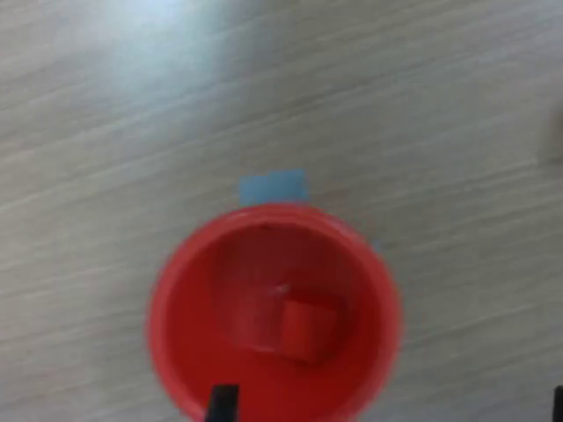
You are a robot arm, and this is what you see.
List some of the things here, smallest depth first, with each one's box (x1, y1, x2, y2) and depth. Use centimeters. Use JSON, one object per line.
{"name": "red cube", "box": [281, 297, 339, 364], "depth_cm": 25.0}
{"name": "red bowl", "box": [148, 204, 400, 422], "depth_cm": 26.6}
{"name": "blue tape piece", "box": [238, 169, 309, 206], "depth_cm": 26.7}

